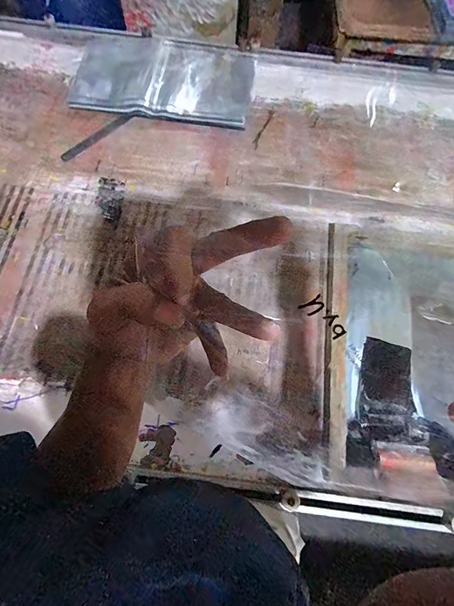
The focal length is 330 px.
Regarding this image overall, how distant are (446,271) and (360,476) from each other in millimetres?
490

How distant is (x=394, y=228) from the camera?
812 mm

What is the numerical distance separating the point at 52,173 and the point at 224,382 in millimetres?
693

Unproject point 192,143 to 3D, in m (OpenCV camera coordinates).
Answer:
(-0.095, -0.435, 0.912)

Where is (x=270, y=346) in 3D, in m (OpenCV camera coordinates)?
(0.095, 0.094, 0.726)

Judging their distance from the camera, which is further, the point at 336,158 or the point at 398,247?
the point at 336,158

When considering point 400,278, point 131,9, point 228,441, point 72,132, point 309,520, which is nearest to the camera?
point 309,520

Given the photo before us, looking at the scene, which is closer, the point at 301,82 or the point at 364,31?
the point at 301,82

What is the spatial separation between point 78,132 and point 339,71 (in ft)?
2.529

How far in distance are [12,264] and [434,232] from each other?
1005 millimetres

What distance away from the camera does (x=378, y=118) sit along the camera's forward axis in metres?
0.944

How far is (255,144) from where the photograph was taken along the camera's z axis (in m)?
0.926

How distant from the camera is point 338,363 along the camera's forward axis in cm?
68.0

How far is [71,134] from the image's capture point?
91.8cm

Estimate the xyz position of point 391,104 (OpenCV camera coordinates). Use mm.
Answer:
(472, -568, 959)

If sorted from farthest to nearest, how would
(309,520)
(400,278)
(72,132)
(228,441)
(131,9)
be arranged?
(131,9) > (72,132) > (400,278) > (228,441) > (309,520)

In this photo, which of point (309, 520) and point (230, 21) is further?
point (230, 21)

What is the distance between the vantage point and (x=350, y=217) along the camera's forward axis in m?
0.827

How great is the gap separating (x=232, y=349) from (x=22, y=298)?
19.32 inches

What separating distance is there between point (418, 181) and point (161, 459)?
3.014ft

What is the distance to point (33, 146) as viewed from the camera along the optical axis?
2.964ft

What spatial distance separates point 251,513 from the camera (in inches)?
18.02

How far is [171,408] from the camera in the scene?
26.83 inches
